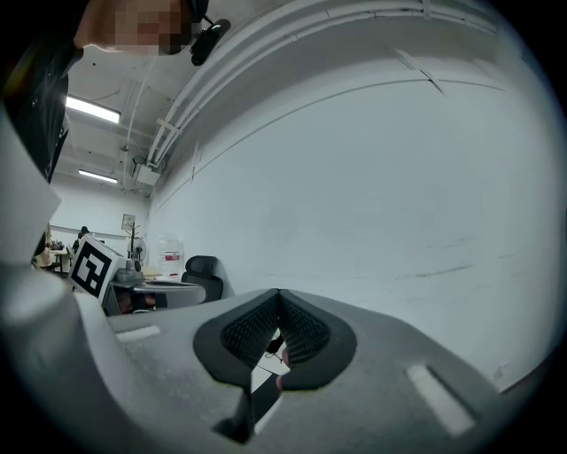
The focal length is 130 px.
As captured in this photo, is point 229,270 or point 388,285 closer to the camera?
point 388,285

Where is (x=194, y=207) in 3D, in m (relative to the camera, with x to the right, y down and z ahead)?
(-0.969, -0.192, 1.362)

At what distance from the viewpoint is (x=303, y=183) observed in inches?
27.39

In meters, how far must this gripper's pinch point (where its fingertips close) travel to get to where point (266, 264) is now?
0.673

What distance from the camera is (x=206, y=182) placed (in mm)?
1285

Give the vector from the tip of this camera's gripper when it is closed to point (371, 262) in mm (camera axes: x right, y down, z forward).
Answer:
(383, 100, 376)

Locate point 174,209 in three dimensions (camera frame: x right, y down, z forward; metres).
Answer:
(-1.682, -0.241, 1.798)

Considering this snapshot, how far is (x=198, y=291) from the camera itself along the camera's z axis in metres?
0.170

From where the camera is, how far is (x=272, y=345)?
0.469 m

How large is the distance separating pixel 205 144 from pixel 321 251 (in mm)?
1926

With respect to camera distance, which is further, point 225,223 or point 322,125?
point 225,223

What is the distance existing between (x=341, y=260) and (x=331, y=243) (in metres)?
0.086

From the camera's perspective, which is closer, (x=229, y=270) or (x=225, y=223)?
(x=229, y=270)

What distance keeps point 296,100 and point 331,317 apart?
1259mm

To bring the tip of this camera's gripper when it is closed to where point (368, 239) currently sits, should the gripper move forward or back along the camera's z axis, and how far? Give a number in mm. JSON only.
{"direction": "forward", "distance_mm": 396}

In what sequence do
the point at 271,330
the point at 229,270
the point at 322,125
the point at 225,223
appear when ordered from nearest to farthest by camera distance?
the point at 271,330, the point at 322,125, the point at 229,270, the point at 225,223

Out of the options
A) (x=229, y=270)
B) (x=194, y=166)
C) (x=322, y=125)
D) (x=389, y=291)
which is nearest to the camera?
(x=389, y=291)

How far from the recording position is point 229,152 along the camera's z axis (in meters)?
1.147

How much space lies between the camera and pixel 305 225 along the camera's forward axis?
0.662 m

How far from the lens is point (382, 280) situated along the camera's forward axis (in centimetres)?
44.7

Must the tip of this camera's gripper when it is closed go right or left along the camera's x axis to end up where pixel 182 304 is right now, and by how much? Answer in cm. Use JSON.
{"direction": "left", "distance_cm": 12.6}

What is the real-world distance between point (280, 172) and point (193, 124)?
111.62 inches

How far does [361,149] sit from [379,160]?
10.7 cm

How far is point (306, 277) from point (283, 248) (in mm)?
189

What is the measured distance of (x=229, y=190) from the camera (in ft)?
3.406

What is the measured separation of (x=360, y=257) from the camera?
51.0 cm

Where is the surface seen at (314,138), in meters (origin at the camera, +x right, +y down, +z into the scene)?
(0.201, -0.501, 0.691)
